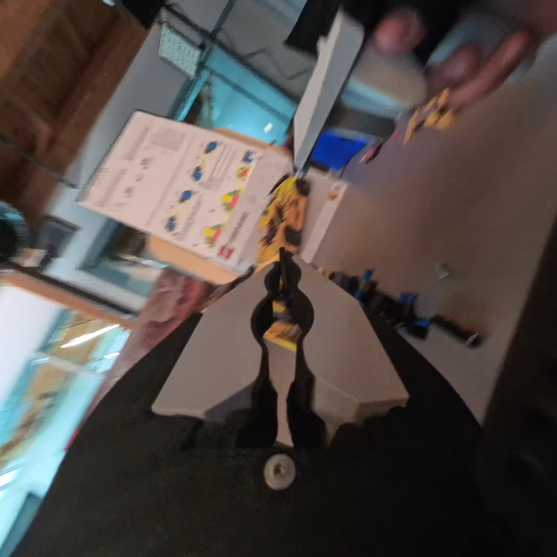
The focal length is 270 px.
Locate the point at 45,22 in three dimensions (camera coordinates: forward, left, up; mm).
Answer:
(2466, 2020, 2214)

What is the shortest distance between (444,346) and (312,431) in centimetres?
13.6

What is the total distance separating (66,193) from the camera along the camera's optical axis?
352.1cm

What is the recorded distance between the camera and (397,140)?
0.423m

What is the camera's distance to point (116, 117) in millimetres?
3649

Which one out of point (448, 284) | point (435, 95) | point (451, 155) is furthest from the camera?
point (451, 155)

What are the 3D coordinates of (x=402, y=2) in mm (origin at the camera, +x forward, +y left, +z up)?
(128, -58, 129)

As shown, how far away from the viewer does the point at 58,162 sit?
345.0 cm

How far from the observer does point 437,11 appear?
0.128 meters

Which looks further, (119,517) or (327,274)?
(327,274)

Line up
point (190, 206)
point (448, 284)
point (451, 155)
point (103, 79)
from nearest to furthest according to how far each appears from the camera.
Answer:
point (448, 284) < point (451, 155) < point (190, 206) < point (103, 79)

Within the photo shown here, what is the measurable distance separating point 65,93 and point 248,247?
452.6cm

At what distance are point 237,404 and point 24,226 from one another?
4159 millimetres

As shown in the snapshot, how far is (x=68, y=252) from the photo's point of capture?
3530mm

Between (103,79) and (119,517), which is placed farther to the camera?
(103,79)

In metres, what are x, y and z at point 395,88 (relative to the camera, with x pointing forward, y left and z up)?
(0.141, -0.061, 0.098)

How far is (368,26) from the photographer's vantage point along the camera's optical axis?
0.423 feet

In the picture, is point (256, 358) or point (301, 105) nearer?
point (256, 358)

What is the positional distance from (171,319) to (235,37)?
5.163 m

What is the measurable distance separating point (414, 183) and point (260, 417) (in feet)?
1.134

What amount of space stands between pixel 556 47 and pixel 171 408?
359mm

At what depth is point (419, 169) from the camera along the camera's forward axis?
32.1 cm

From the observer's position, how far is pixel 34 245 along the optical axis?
3.392m
